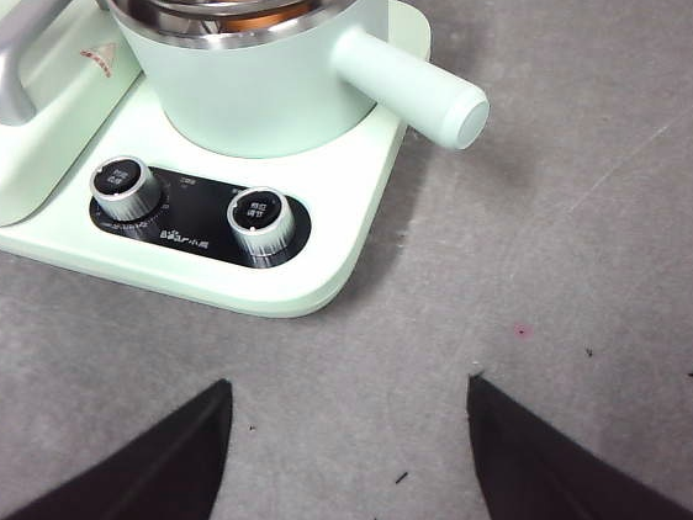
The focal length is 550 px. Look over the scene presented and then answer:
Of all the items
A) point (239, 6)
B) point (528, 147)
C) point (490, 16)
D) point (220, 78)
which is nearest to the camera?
point (239, 6)

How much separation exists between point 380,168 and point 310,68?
0.233ft

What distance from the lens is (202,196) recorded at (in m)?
0.328

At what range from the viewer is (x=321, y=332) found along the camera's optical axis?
1.102ft

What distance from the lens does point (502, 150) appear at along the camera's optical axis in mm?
398

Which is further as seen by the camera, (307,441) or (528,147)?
(528,147)

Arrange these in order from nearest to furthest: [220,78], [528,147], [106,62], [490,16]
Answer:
[220,78], [106,62], [528,147], [490,16]

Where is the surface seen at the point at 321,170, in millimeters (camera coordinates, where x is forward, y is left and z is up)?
(331, 15, 53)

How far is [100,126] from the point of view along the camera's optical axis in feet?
1.189

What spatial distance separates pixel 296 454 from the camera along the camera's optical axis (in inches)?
11.77

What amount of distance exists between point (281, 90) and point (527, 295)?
0.610ft

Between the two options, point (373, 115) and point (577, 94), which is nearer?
point (373, 115)

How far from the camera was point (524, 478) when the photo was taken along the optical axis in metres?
0.089

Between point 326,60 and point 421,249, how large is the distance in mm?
133

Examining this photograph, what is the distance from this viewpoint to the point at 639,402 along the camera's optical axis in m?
0.296

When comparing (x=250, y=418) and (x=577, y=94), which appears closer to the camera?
(x=250, y=418)

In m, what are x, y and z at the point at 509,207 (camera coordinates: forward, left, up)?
(0.372, -0.109, 0.035)

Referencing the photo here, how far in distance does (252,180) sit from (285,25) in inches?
3.76

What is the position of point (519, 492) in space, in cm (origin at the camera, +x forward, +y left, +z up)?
(9.2, -2.8, -3.8)

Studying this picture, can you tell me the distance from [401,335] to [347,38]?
0.168 metres

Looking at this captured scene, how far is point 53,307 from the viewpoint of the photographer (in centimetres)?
36.3

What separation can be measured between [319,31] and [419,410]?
0.206 meters

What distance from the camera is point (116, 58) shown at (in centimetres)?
36.5
